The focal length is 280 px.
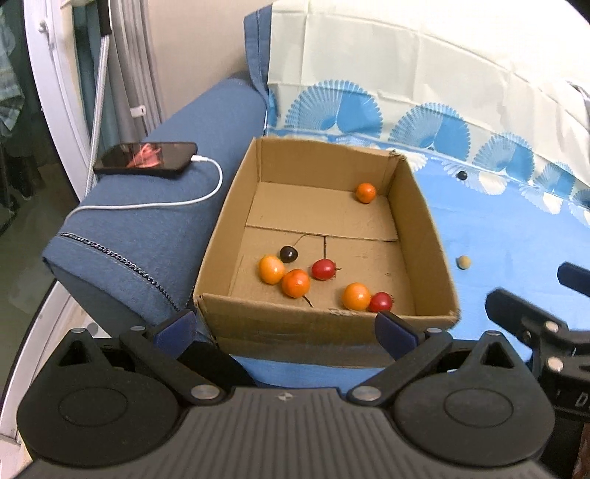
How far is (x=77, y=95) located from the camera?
63.7 cm

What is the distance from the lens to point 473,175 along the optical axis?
0.661 meters

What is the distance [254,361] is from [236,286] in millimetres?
108

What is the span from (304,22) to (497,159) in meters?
0.715

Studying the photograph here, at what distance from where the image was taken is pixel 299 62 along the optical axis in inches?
24.05

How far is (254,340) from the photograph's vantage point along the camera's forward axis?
0.986 ft

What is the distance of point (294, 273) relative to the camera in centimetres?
35.9

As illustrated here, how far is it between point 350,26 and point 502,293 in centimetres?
73.5

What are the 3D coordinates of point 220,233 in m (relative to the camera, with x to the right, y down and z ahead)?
(-0.082, -0.015, 0.329)

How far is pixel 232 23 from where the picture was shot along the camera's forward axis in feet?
2.212

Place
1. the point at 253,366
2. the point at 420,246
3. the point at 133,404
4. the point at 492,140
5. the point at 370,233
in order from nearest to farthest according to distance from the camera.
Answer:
1. the point at 133,404
2. the point at 253,366
3. the point at 420,246
4. the point at 370,233
5. the point at 492,140

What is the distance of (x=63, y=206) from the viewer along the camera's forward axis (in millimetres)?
871

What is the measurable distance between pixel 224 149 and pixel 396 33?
1.858 ft

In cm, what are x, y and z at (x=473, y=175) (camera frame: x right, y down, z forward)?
(55.0, -20.9, 65.9)

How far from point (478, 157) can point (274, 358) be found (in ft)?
2.693

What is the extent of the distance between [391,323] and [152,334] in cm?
10.3

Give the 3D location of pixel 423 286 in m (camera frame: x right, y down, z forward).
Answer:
(0.187, 0.055, 0.343)

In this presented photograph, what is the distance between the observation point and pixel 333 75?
62.1 cm

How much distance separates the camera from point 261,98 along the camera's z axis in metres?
0.653

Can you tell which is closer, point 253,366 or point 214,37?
point 253,366

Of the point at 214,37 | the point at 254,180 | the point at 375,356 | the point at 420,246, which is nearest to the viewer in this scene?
the point at 375,356

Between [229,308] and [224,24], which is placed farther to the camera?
[224,24]

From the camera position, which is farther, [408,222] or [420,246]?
[408,222]
